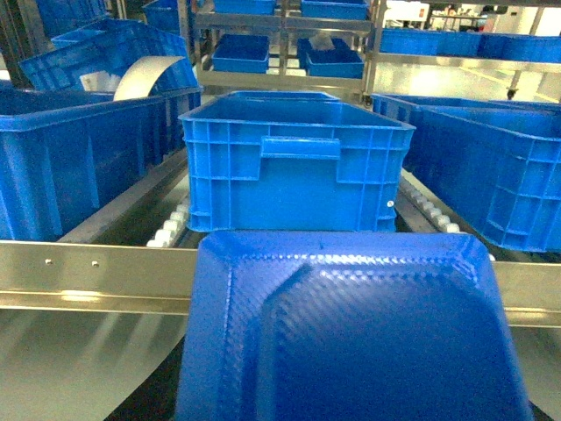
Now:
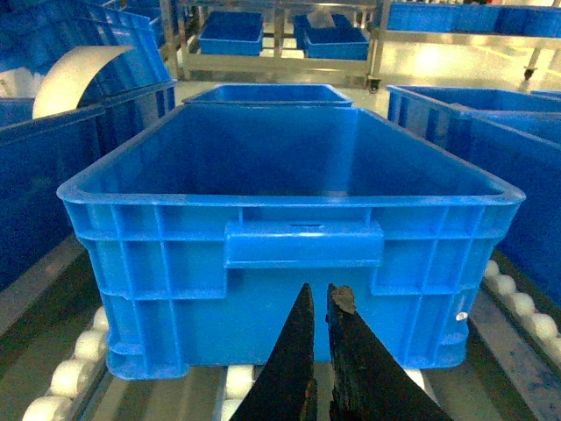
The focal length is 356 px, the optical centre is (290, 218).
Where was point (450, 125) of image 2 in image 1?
[410, 117]
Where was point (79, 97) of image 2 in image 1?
[149, 89]
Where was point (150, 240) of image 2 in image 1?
[222, 143]
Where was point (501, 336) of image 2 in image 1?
[417, 222]
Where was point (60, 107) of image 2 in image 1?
[136, 95]
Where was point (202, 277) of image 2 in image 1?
[247, 168]
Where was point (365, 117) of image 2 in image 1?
[347, 107]
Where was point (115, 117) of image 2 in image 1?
[166, 107]
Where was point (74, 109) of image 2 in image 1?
[146, 96]
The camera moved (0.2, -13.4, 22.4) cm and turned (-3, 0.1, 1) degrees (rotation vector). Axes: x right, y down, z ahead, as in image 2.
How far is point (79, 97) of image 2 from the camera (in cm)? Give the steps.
In image 1: (149, 89)
Lens distortion: small
Corrected for the turn = (149, 89) rotated by (3, -0.1, -1) degrees = (143, 70)
Parallax in x = 143 − 79 = 64 px
Pixels from centre = 143 − 290 = -147 px
Depth = (focal length × move right − pixels from centre × move ahead) ÷ parallax = (356 × 0.2 − (-147) × 22.4) ÷ 64 = (71.2 − (-3292.8)) ÷ 64 = 3364 ÷ 64 = 52.6 cm
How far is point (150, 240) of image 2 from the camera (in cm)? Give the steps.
In image 1: (222, 143)
Lens distortion: small
Corrected for the turn = (222, 143) rotated by (3, -0.1, -1) degrees = (219, 124)
Parallax in y = 124 − 240 = -116 px
Pixels from centre = 124 − 218 = -94 px
Depth = (focal length × move down − pixels from centre × move ahead) ÷ parallax = (356 × (-13.4) − (-94) × 22.4) ÷ (-116) = (-4770.4 − (-2105.6)) ÷ (-116) = -2664.8 ÷ (-116) = 23.0 cm
